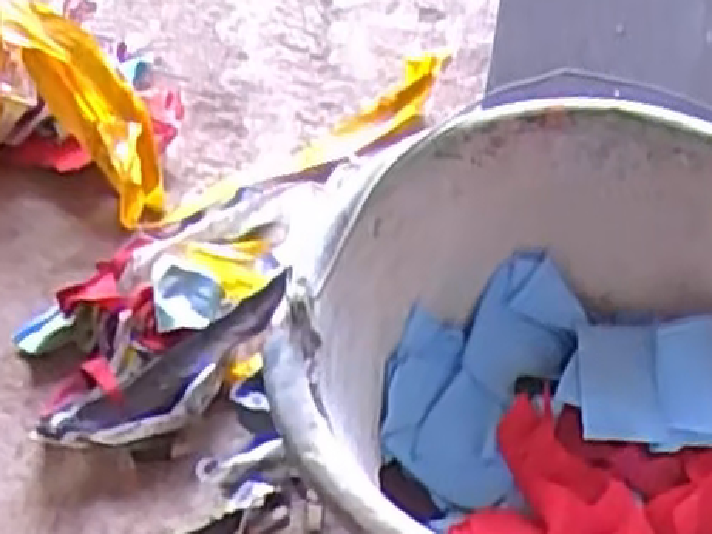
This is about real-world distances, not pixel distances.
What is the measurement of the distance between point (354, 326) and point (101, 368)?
24.4cm

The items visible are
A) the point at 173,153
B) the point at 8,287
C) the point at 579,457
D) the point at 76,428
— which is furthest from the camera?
the point at 173,153

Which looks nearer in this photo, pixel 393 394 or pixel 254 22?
pixel 393 394

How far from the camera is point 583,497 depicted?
0.539 m

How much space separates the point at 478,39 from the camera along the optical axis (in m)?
0.916

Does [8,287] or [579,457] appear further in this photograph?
[8,287]

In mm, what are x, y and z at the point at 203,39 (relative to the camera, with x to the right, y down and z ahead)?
(-117, -175, 943)

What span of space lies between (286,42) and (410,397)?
1.487 ft

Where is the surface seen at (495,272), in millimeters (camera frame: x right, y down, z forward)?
(67, 3, 581)

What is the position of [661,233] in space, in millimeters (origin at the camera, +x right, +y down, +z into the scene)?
(143, -16, 564)

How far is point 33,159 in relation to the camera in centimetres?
86.1

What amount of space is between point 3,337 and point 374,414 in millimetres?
331

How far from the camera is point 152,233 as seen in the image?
2.565ft

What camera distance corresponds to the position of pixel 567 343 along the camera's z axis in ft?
1.920

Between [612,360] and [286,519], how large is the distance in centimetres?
20.1

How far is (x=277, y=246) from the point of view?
30.42 inches

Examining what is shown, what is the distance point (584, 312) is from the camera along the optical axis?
1.955 feet

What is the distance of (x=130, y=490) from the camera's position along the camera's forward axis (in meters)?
0.695

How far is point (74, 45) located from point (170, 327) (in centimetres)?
22.9

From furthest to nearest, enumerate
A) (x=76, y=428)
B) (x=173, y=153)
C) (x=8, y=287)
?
(x=173, y=153) > (x=8, y=287) > (x=76, y=428)

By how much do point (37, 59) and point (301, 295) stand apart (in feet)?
1.414

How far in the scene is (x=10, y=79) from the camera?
2.835 ft
